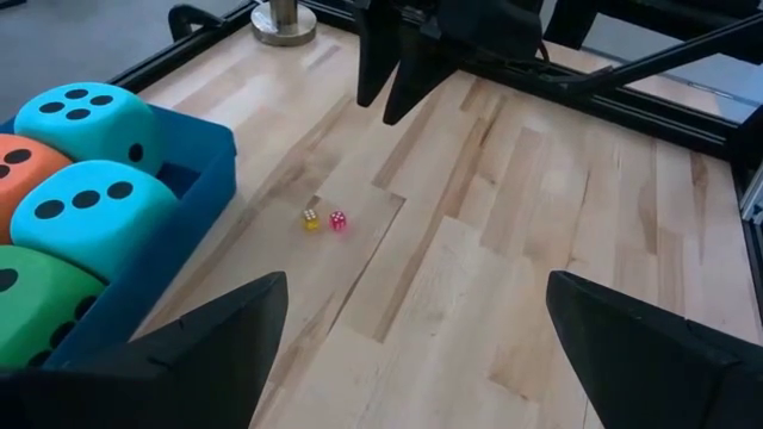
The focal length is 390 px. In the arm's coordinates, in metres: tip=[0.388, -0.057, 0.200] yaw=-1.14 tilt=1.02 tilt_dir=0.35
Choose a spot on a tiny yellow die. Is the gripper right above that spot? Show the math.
Tiny yellow die: at (311, 222)
Going straight down, the gripper lands at: (363, 427)
Error right in the image ≈ -0.056 m
Error up in the image ≈ 0.178 m
Image right, in the arm's axes = (cos(yaw), sin(yaw)) = (cos(-1.14), sin(-1.14)) = (0.418, -0.909)
Image up, in the arm's axes = (-sin(yaw), cos(yaw)) = (0.909, 0.418)
Move = error right × image right + error up × image up = -0.056 × (0.418, -0.909) + 0.178 × (0.909, 0.418) = (0.138, 0.125) m
New position = tip + move = (0.388, -0.057) + (0.138, 0.125) = (0.526, 0.068) m
Distance to move = √(0.138² + 0.125²) = 0.186 m
Lined up (within 0.02 m)? 0.186 ≥ 0.02, so no
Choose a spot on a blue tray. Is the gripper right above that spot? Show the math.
Blue tray: at (203, 136)
Going straight down, the gripper lands at: (363, 427)
Error right in the image ≈ -0.165 m
Error up in the image ≈ 0.237 m
Image right, in the arm's axes = (cos(yaw), sin(yaw)) = (cos(-1.14), sin(-1.14)) = (0.418, -0.909)
Image up, in the arm's axes = (-sin(yaw), cos(yaw)) = (0.909, 0.418)
Move = error right × image right + error up × image up = -0.165 × (0.418, -0.909) + 0.237 × (0.909, 0.418) = (0.146, 0.249) m
New position = tip + move = (0.388, -0.057) + (0.146, 0.249) = (0.534, 0.192) m
Distance to move = √(0.146² + 0.249²) = 0.289 m
Lined up (within 0.02 m)? 0.289 ≥ 0.02, so no
